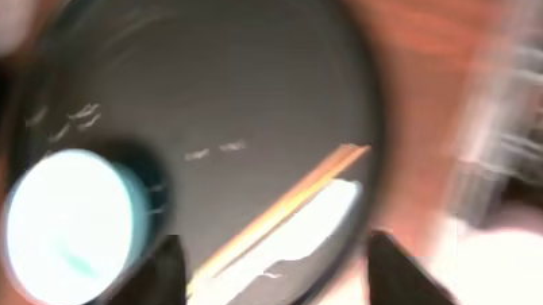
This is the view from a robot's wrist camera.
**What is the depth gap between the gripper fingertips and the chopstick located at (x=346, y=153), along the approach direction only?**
Estimated 9 inches.

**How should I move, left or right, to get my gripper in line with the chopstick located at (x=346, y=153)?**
Right, I think.

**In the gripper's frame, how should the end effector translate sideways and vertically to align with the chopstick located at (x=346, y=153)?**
Move 2 inches to the right and 4 inches down.

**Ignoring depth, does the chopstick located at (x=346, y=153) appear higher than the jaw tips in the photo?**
Yes.

